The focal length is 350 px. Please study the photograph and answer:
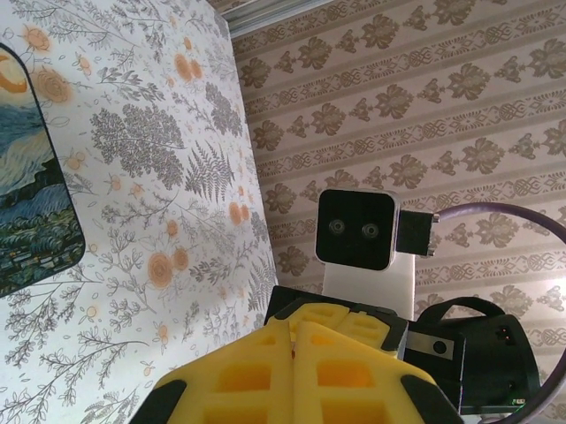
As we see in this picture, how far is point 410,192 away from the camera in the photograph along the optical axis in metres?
0.68

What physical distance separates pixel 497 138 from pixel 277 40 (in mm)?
485

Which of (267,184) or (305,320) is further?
(267,184)

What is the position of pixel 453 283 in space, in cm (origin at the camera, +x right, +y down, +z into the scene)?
(32.6, 13.9, 66.7)

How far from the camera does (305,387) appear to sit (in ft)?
0.20

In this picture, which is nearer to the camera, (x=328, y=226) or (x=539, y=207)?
(x=328, y=226)

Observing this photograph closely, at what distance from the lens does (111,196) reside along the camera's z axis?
0.34 metres

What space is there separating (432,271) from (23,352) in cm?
64.7

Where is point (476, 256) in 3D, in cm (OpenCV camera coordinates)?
(36.2, 8.4, 65.1)

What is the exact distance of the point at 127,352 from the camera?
318 millimetres

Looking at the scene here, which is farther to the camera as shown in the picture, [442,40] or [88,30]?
[442,40]

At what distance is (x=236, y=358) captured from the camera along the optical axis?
7.2 cm

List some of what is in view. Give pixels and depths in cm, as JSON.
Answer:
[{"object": "key", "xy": [292, 353], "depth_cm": 7.3}]

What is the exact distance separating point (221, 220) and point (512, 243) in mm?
529

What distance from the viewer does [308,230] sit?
74.6 cm

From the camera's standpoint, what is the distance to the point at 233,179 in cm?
60.4

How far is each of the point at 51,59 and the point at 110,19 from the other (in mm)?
113

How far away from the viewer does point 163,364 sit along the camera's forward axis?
359 mm
